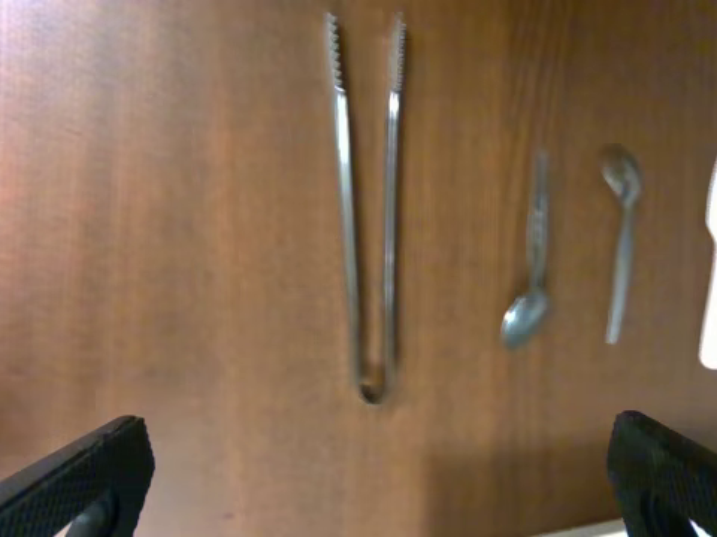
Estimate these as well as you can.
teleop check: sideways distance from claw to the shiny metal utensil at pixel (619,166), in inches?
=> 6.4 inches to the right
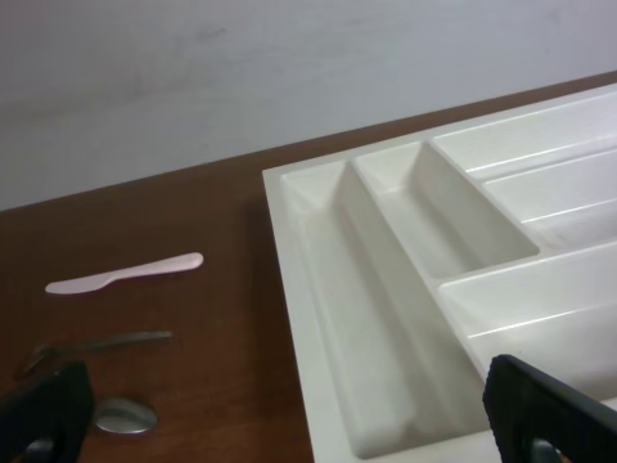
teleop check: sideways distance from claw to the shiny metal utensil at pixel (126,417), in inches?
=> 4.4 inches to the left
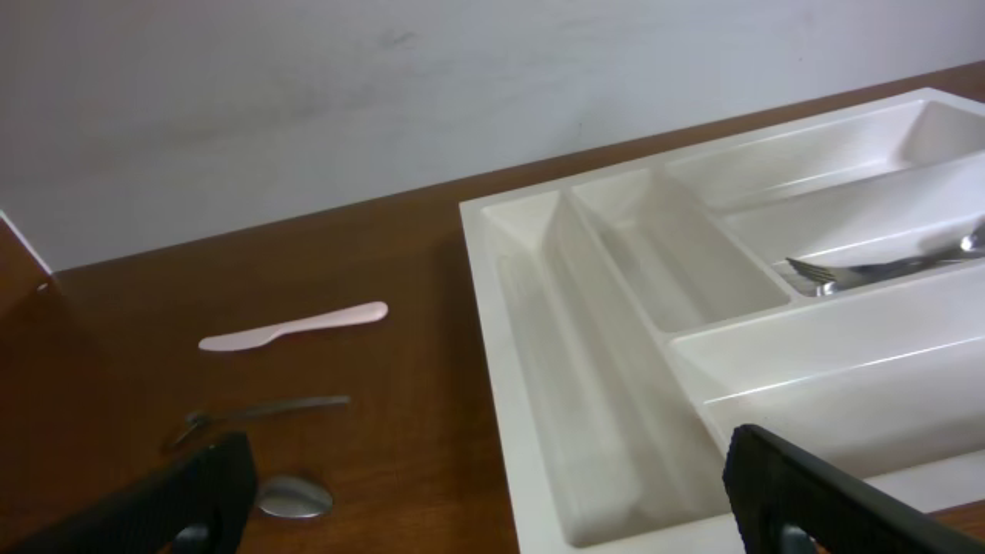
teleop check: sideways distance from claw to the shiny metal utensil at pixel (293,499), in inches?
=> 4.4 inches to the left
